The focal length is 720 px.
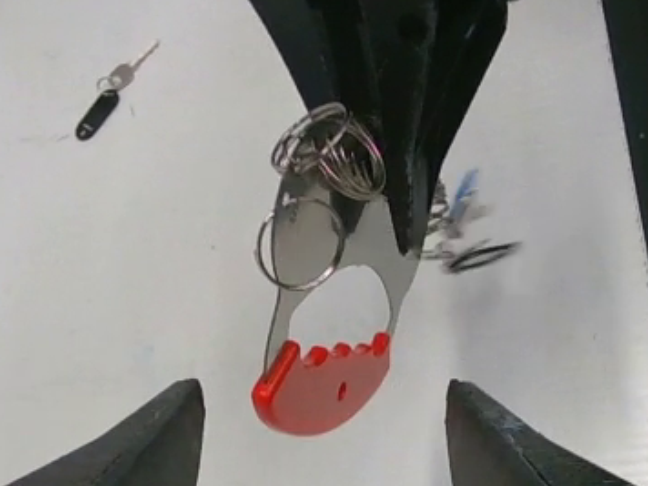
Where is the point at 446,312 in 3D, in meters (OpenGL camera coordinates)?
(0.067, -0.038, -0.389)

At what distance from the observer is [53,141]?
1.943 feet

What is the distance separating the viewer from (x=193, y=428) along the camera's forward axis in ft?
0.453

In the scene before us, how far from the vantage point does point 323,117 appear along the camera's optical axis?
189 mm

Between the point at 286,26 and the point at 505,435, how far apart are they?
125 mm

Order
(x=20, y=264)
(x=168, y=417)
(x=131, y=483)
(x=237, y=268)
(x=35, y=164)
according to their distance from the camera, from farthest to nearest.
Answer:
1. (x=35, y=164)
2. (x=20, y=264)
3. (x=237, y=268)
4. (x=168, y=417)
5. (x=131, y=483)

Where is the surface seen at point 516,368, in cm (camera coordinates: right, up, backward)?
(9.8, -6.4, -35.9)

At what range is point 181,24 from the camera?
0.593 metres

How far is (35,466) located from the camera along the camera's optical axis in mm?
451

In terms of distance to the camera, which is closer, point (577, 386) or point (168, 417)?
point (168, 417)

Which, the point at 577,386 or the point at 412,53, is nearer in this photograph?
the point at 412,53

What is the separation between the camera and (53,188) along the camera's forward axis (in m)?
0.566

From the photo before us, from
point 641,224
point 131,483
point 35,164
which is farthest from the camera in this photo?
point 35,164

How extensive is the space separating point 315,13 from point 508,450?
12.3 centimetres

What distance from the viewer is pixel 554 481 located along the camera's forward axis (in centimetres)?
8.9

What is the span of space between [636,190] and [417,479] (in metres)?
0.193

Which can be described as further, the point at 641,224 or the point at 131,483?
the point at 641,224

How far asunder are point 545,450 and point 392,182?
12.1cm

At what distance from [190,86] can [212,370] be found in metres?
0.234

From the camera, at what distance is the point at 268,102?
0.515m

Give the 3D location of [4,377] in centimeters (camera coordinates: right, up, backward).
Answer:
(-22.6, -9.5, -49.7)

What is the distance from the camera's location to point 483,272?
1.284 feet
